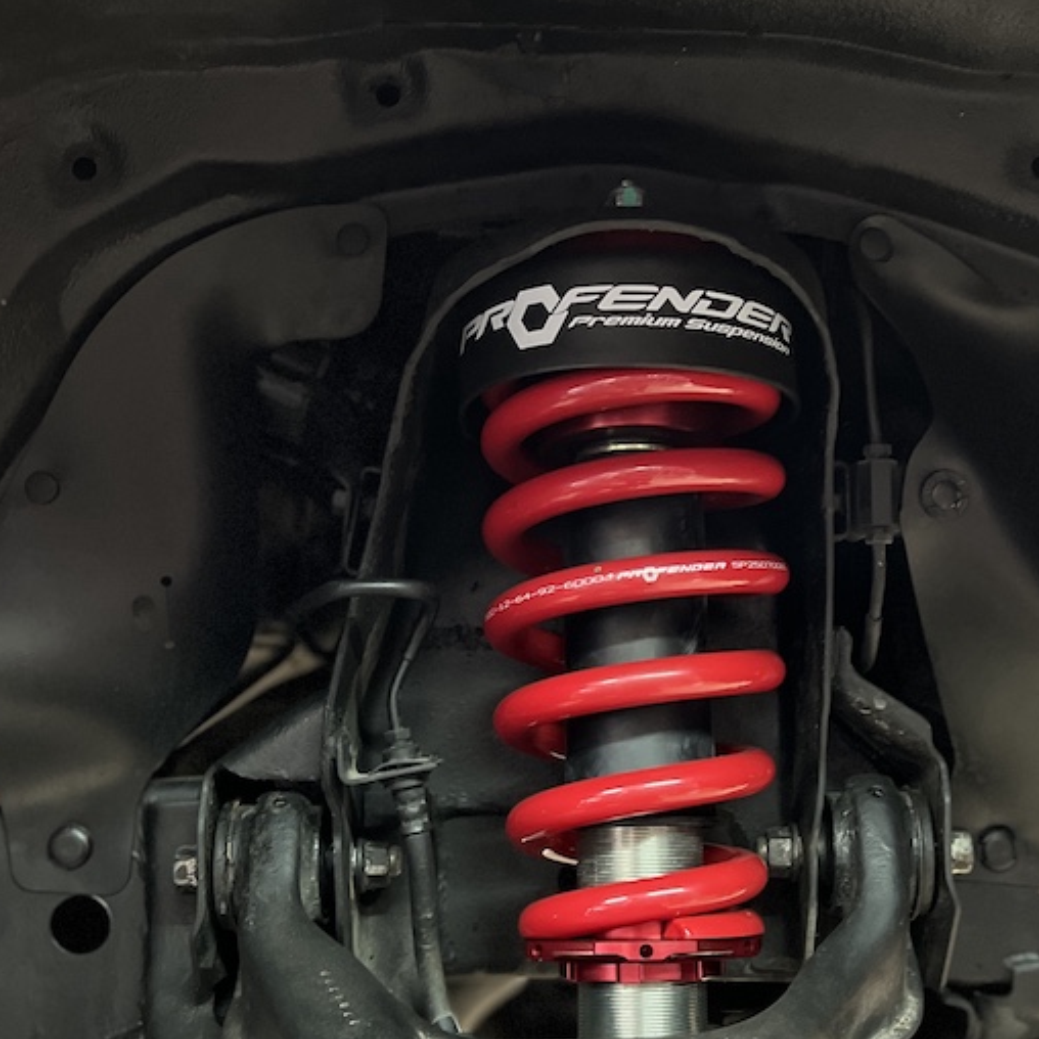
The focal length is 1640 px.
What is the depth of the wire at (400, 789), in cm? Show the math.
Edges: (403, 579), (433, 1025)
True size ≈ 18.6 cm
Apparent size = sqrt((433 - 403)^2 + (1025 - 579)^2) = 447 px
Distance from the camera = focal length * true size / apparent size = 1640 * 18.6 / 447 = 68.2 cm
